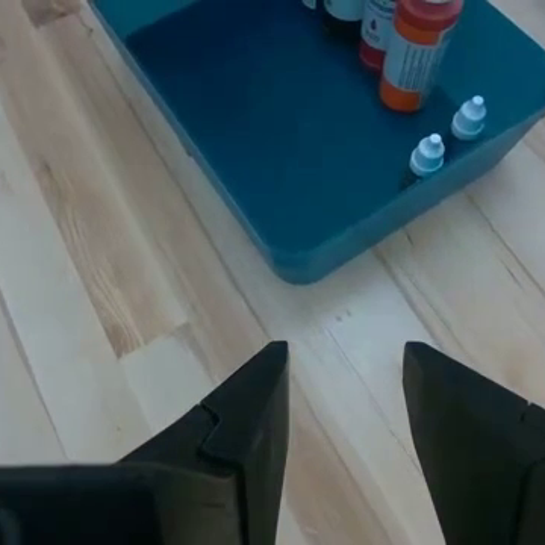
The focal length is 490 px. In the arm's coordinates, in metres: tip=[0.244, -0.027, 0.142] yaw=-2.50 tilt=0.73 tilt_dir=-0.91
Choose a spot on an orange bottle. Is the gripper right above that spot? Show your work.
Orange bottle: pixel (404, 62)
Spot straight below the gripper: (323, 419)
Error right in the image ≈ 0.050 m
Error up in the image ≈ 0.201 m
Image right, in the arm's axes = (cos(yaw), sin(yaw)) = (cos(-2.50), sin(-2.50)) = (-0.801, -0.598)
Image up, in the arm's axes = (-sin(yaw), cos(yaw)) = (0.598, -0.801)
Move = error right × image right + error up × image up = 0.050 × (-0.801, -0.598) + 0.201 × (0.598, -0.801) = (0.080, -0.191) m
Goal = tip + move = (0.244, -0.027) + (0.080, -0.191) = (0.324, -0.218) m
Length of the move = √(0.080² + (-0.191)²) = 0.207 m
Lined up (within 0.02 m)? 0.207 ≥ 0.02, so no
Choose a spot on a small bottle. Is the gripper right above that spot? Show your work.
Small bottle: pixel (468, 123)
Spot straight below the gripper: (323, 419)
Error right in the image ≈ 0.083 m
Error up in the image ≈ 0.159 m
Image right, in the arm's axes = (cos(yaw), sin(yaw)) = (cos(-2.50), sin(-2.50)) = (-0.801, -0.598)
Image up, in the arm's axes = (-sin(yaw), cos(yaw)) = (0.598, -0.801)
Move = error right × image right + error up × image up = 0.083 × (-0.801, -0.598) + 0.159 × (0.598, -0.801) = (0.029, -0.177) m
Goal = tip + move = (0.244, -0.027) + (0.029, -0.177) = (0.273, -0.204) m
Length of the move = √(0.029² + (-0.177)²) = 0.179 m
Lined up (within 0.02 m)? 0.179 ≥ 0.02, so no
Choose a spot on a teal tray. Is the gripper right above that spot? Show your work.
Teal tray: pixel (262, 90)
Spot straight below the gripper: (323, 419)
Error right in the image ≈ -0.039 m
Error up in the image ≈ 0.219 m
Image right, in the arm's axes = (cos(yaw), sin(yaw)) = (cos(-2.50), sin(-2.50)) = (-0.801, -0.598)
Image up, in the arm's axes = (-sin(yaw), cos(yaw)) = (0.598, -0.801)
Move = error right × image right + error up × image up = -0.039 × (-0.801, -0.598) + 0.219 × (0.598, -0.801) = (0.162, -0.152) m
Goal = tip + move = (0.244, -0.027) + (0.162, -0.152) = (0.406, -0.179) m
Length of the move = √(0.162² + (-0.152)²) = 0.222 m
Lined up (within 0.02 m)? 0.222 ≥ 0.02, so no
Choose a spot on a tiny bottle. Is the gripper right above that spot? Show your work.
Tiny bottle: pixel (347, 31)
Spot straight below the gripper: (323, 419)
Error right in the image ≈ 0.020 m
Error up in the image ≈ 0.263 m
Image right, in the arm's axes = (cos(yaw), sin(yaw)) = (cos(-2.50), sin(-2.50)) = (-0.801, -0.598)
Image up, in the arm's axes = (-sin(yaw), cos(yaw)) = (0.598, -0.801)
Move = error right × image right + error up × image up = 0.020 × (-0.801, -0.598) + 0.263 × (0.598, -0.801) = (0.141, -0.223) m
Goal = tip + move = (0.244, -0.027) + (0.141, -0.223) = (0.385, -0.250) m
Length of the move = √(0.141² + (-0.223)²) = 0.264 m
Lined up (within 0.02 m)? 0.264 ≥ 0.02, so no
